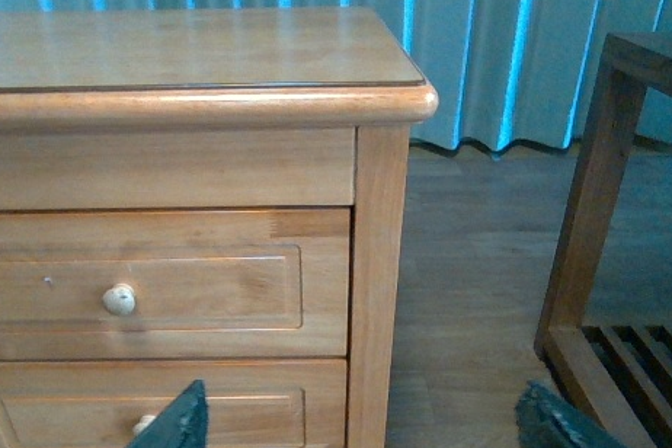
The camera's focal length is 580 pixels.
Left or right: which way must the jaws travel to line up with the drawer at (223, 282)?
Left
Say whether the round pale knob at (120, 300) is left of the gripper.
Yes
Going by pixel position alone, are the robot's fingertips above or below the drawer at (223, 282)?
Below
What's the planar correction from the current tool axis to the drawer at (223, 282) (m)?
Left by 0.077 metres and down by 0.181 metres
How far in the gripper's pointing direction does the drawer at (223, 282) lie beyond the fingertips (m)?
0.327 metres
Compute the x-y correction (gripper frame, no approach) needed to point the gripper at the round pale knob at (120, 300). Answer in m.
Left by 0.157 metres and down by 0.185 metres
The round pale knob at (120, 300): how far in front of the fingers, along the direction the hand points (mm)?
306 millimetres
